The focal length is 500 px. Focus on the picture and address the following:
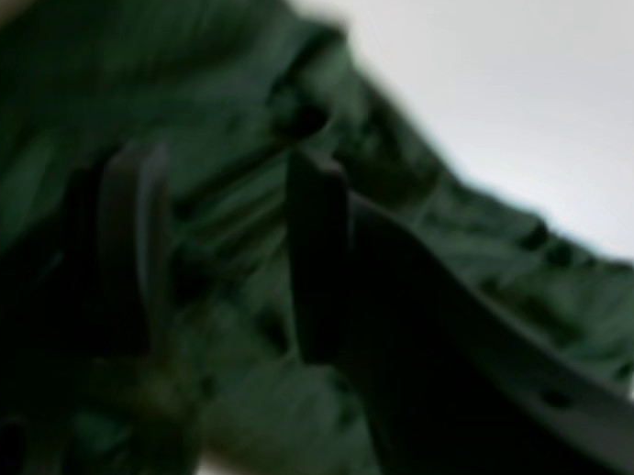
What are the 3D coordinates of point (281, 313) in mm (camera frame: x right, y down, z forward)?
(-16, 31, 213)

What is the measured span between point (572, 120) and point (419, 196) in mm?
150

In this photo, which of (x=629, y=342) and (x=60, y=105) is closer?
(x=60, y=105)

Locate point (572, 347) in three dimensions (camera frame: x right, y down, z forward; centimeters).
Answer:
(12.6, 5.5, 28.7)

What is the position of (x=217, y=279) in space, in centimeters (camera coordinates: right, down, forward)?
(-4.0, 1.7, 20.0)

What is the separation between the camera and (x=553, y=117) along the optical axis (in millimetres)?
347

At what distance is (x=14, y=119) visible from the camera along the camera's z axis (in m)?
0.172

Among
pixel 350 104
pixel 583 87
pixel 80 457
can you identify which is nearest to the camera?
pixel 80 457

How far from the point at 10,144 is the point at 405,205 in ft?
0.596

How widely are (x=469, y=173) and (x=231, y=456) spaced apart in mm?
198

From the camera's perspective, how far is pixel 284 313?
21.4 cm

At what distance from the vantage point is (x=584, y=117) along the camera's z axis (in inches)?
14.28

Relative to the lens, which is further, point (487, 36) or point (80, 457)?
point (487, 36)

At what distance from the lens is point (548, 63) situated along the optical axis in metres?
0.351

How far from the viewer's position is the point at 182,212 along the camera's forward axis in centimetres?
20.0

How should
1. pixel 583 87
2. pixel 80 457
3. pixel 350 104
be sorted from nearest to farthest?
pixel 80 457
pixel 350 104
pixel 583 87

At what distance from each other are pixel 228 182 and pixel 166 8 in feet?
0.282

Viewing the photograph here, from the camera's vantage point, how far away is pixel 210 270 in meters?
0.199

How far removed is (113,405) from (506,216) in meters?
0.229

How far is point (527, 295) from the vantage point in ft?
0.902

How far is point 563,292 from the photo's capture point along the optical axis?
284 millimetres

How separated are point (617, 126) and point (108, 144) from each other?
342 mm
